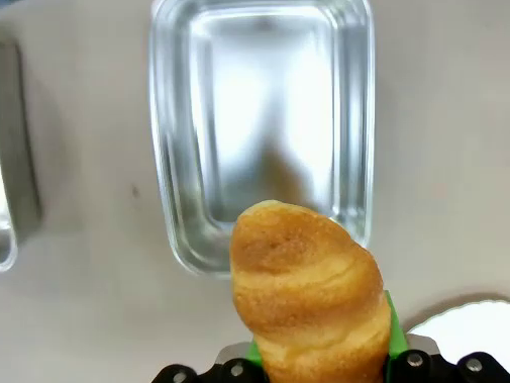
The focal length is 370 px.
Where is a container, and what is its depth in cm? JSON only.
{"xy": [263, 76], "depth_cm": 24.0}
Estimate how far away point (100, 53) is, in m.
0.224
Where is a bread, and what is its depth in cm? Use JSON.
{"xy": [307, 286], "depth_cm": 10.4}
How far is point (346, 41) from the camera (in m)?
0.227
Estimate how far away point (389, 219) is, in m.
0.292
